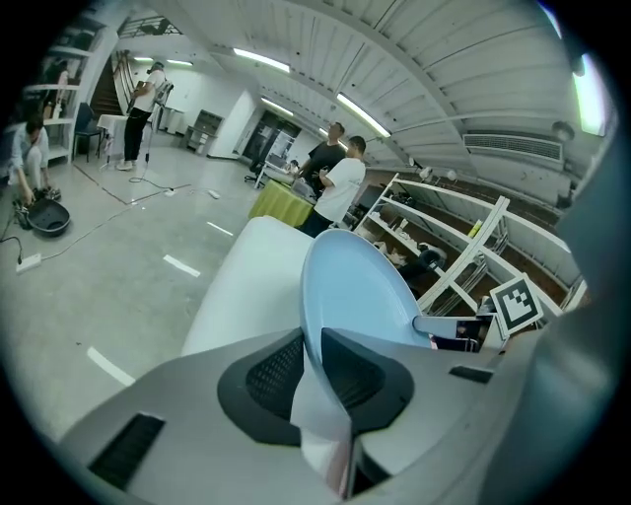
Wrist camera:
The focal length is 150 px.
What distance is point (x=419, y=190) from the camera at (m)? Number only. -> 2.09
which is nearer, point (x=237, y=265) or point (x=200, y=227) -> point (x=237, y=265)
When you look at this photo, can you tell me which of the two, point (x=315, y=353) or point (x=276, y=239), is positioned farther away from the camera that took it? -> point (x=276, y=239)
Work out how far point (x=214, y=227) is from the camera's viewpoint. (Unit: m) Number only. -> 1.52
